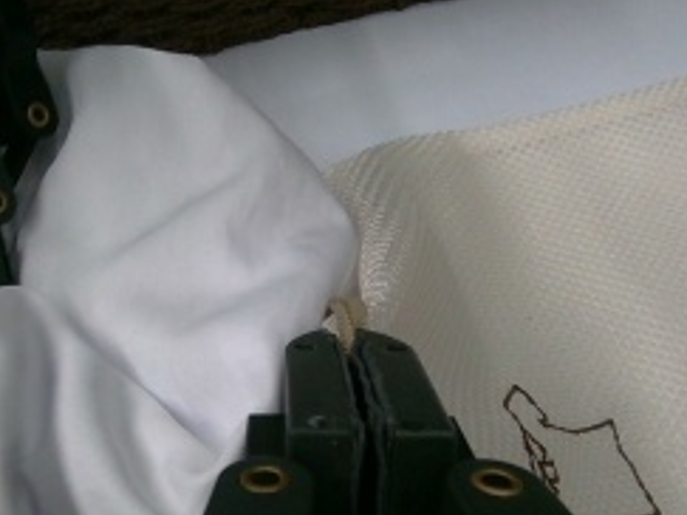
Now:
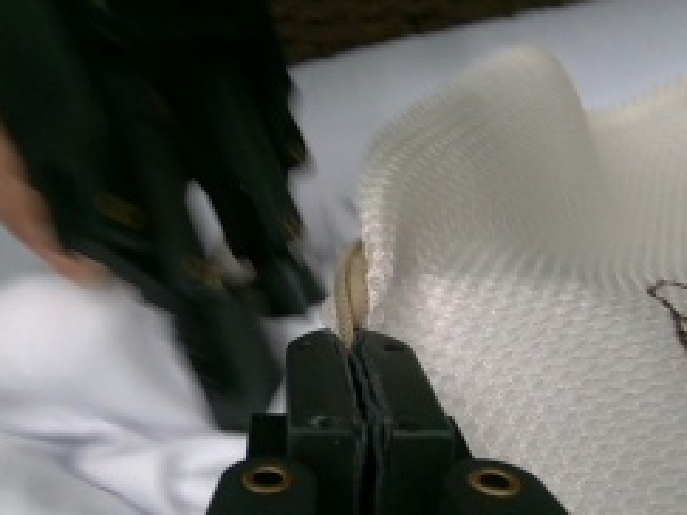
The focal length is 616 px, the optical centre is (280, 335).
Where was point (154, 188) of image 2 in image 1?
moved
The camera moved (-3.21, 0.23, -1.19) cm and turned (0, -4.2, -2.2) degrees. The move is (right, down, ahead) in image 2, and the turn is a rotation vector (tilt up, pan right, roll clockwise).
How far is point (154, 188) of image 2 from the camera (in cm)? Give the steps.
Same point in image 1: it moved, so can't triangulate
Depth ≈ 13.8 cm
